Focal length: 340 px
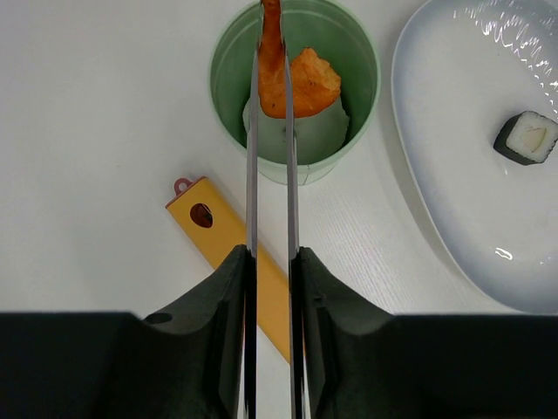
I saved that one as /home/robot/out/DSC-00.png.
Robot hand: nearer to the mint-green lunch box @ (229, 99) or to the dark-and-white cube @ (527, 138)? The mint-green lunch box.
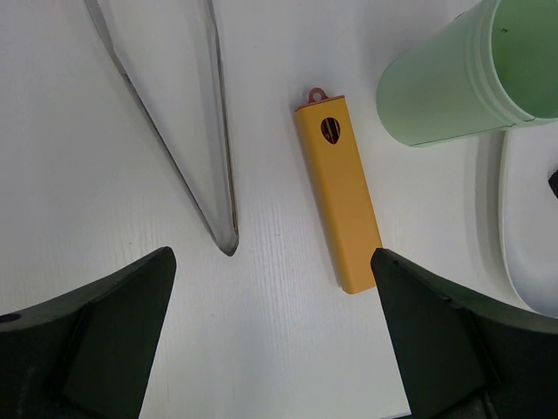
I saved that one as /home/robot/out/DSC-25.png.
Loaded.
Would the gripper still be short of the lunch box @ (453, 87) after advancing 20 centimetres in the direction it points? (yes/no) No.
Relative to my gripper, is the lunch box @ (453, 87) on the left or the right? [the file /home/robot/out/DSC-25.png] Right.
